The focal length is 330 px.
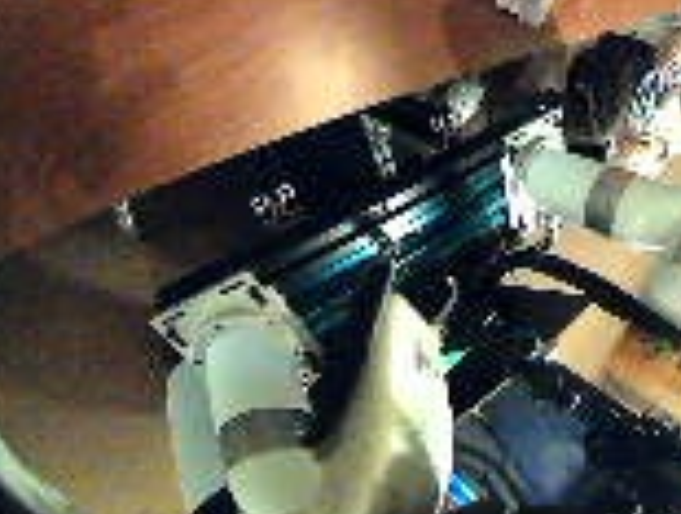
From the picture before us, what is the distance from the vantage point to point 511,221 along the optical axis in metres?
0.460

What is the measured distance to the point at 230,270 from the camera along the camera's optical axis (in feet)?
1.225

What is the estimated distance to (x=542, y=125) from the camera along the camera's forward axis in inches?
15.27

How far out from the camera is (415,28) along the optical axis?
231mm

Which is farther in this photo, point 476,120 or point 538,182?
point 476,120

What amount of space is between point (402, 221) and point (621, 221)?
262 millimetres

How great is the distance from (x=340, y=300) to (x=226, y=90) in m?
0.281

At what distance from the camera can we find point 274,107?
0.798 feet

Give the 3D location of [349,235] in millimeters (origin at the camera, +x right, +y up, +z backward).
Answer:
(10, 25, -398)

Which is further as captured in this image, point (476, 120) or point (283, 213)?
point (476, 120)

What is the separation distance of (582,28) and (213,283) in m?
0.533

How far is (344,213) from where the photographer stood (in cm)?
38.4

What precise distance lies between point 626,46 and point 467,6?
79.4cm

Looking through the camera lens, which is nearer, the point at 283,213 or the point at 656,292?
the point at 656,292

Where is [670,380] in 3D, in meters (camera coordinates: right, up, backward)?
(3.809, -2.093, -3.022)

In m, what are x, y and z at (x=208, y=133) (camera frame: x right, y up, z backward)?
(-0.102, 0.082, -0.241)

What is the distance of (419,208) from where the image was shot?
403mm

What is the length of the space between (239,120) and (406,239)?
0.251m

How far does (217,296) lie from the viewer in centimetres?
37.0

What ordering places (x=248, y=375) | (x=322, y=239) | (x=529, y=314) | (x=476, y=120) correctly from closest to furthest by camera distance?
(x=248, y=375) → (x=322, y=239) → (x=529, y=314) → (x=476, y=120)

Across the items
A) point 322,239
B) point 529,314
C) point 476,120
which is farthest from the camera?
point 476,120

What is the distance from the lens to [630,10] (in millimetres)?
269

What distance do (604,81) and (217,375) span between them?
1000 mm
